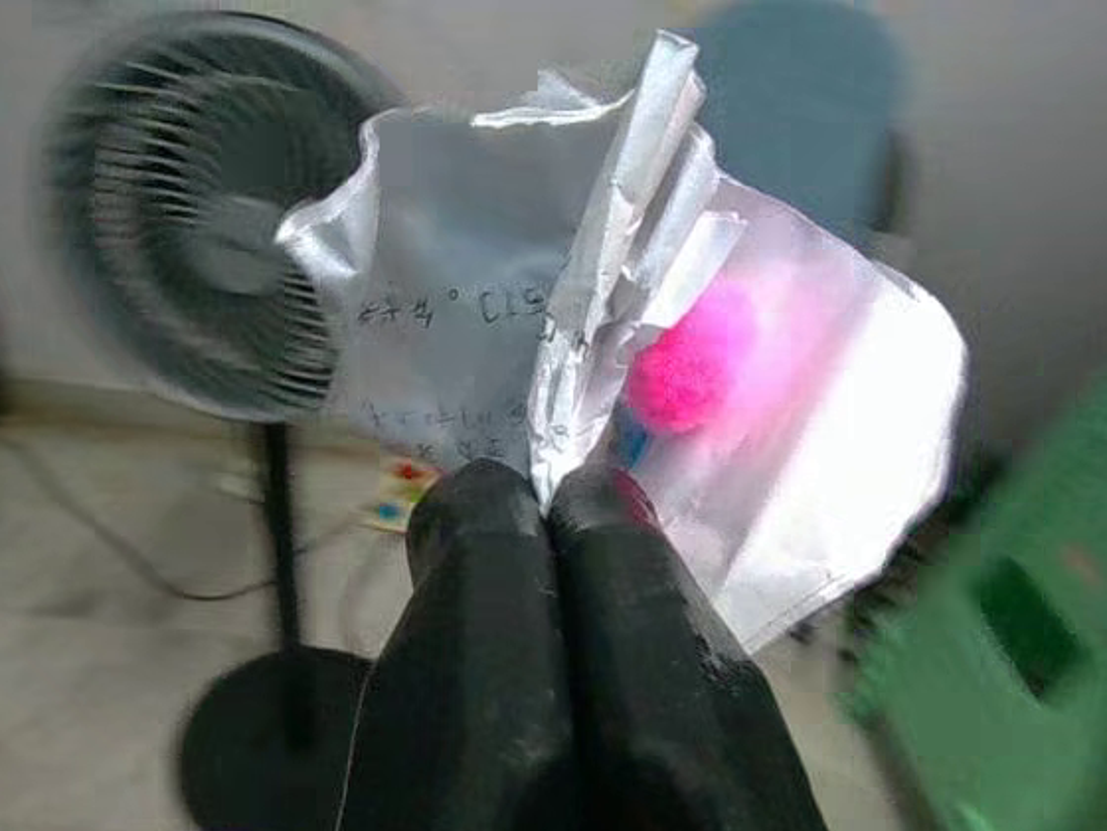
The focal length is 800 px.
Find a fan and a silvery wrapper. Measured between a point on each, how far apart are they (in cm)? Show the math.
Fan: pixel (218, 119), depth ~ 49.2 cm
Silvery wrapper: pixel (503, 254), depth ~ 11.6 cm
Gap across the image ~ 24.5 cm
Depth gap = 49.2 - 11.6 = 37.6 cm
Straight-line distance = sqrt(gap across the image**2 + depth gap**2) = sqrt(24.5**2 + 37.6**2) = 44.9 cm
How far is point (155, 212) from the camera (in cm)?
51.1
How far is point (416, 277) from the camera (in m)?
0.124
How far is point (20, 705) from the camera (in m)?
0.960
